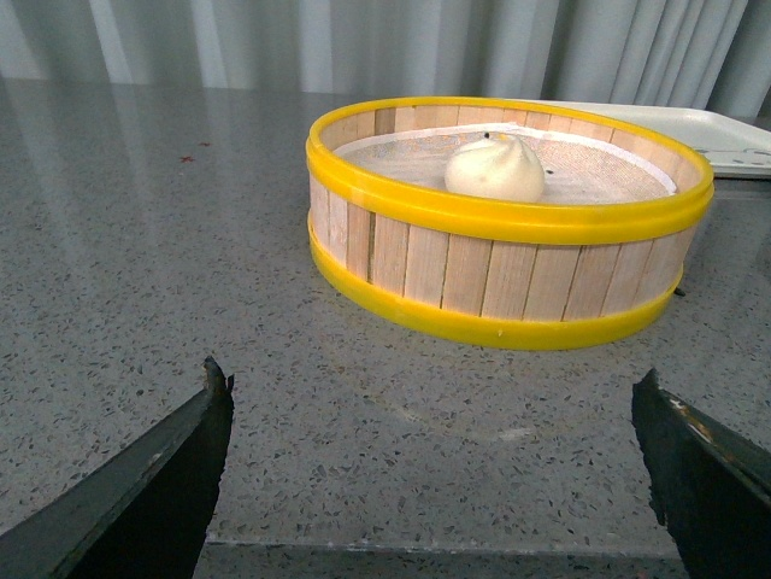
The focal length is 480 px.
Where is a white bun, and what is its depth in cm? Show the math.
Pixel: (495, 168)
Endpoints: (450, 159), (545, 172)
Size in the image = √((545 − 450)² + (172 − 159)²) = 96 px
True size ≈ 5.5 cm
Distance = focal length × true size / size in the image = 480 × 5.5 / 96 = 27.5 cm
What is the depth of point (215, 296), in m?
0.241
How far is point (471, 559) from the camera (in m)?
0.136
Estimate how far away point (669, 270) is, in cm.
22.0
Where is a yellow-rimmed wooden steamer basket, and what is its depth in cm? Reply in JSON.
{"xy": [505, 265], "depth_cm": 19.3}
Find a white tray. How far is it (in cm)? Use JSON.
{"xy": [723, 133], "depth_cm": 61.2}
